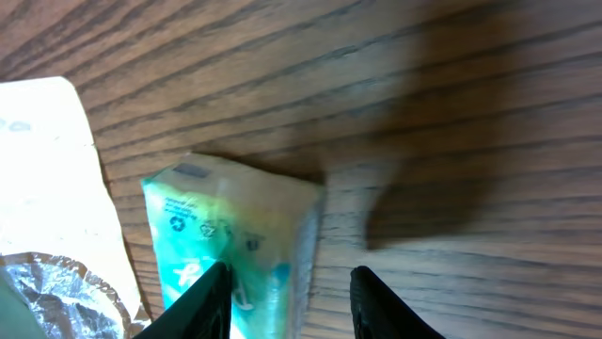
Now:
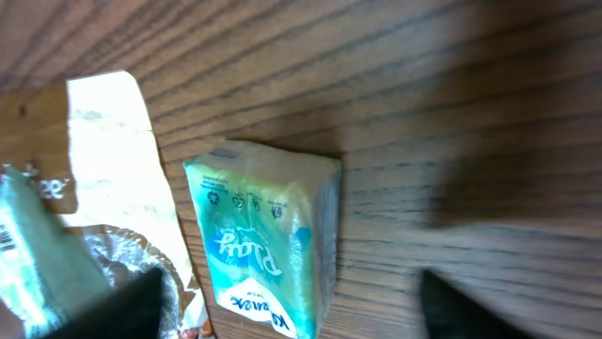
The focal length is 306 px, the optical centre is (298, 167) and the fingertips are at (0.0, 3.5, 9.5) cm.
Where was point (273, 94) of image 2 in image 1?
[232, 110]
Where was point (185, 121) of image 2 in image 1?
[133, 136]
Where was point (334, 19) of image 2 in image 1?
[299, 32]
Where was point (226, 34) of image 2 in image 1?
[180, 41]
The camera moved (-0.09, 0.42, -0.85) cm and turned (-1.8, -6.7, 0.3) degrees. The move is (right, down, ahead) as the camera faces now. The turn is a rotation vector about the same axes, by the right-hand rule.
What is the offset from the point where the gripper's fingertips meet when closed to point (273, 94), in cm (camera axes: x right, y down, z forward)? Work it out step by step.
In image 1: (232, 110)
Lens distortion: small
Corrected for the turn = (232, 110) rotated by (1.8, 6.7, -0.3) degrees = (268, 101)
Parallax in y = 101 - 94 = 7 px, too small to triangulate
Estimated depth: about 10.9 cm
Right of the camera = (x - centre x) * depth / focal length = (273 - 298) * 10.9 / 306 = -0.9 cm
Down from the camera = (y - centre y) * depth / focal length = (94 - 167) * 10.9 / 306 = -2.6 cm
From the fingertips = (right, down, depth) - fingertips = (-0.9, -2.6, 10.9) - (0.0, 3.5, 9.5) = (-0.9, -6.1, 1.4) cm
If I closed now, would that point be between the fingertips? no
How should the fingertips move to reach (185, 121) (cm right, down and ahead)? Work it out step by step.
In image 1: (133, 136)
Lens distortion: small
Corrected for the turn = (133, 136) rotated by (1.8, 6.7, -0.3) degrees = (176, 129)
Parallax in x = 176 - 185 = -9 px, too small to triangulate
Estimated depth: about 13.3 cm
Right of the camera = (x - centre x) * depth / focal length = (185 - 298) * 13.3 / 306 = -4.9 cm
Down from the camera = (y - centre y) * depth / focal length = (121 - 167) * 13.3 / 306 = -2.0 cm
From the fingertips = (right, down, depth) - fingertips = (-4.9, -2.0, 13.3) - (0.0, 3.5, 9.5) = (-4.9, -5.5, 3.8) cm
If I closed now, would that point be between the fingertips? no
